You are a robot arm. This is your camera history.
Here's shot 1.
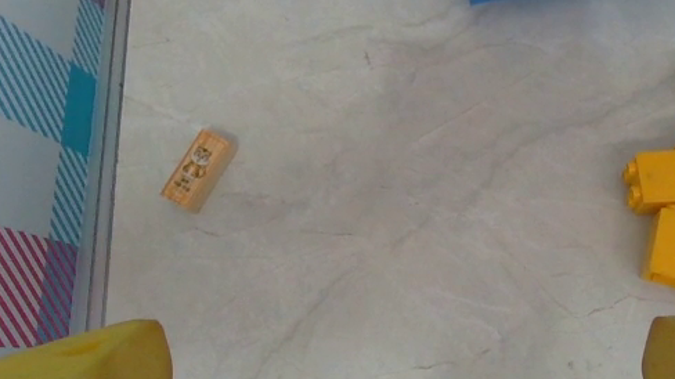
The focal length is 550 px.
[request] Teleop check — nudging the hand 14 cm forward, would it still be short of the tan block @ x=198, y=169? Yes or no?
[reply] Yes
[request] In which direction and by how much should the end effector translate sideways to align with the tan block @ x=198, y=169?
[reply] 15.4 cm left
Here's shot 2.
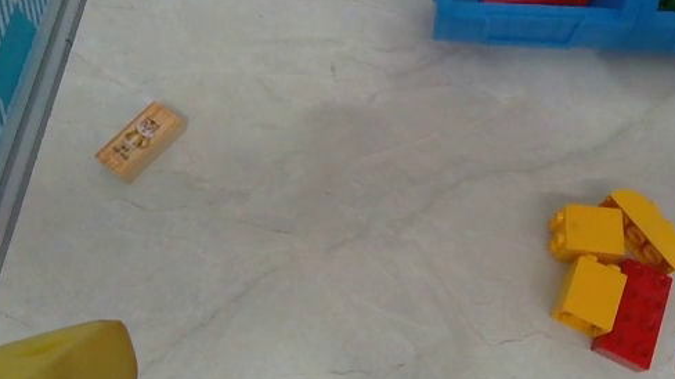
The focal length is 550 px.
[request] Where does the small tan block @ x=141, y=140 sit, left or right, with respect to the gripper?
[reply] Left
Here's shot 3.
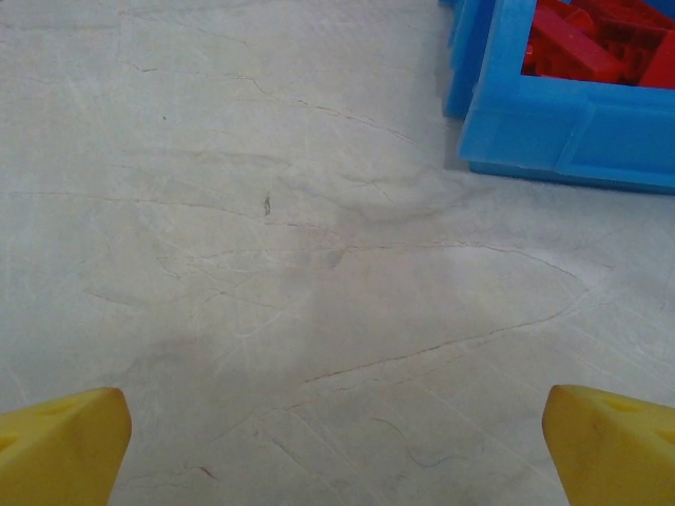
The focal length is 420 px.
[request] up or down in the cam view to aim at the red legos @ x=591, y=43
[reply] Up
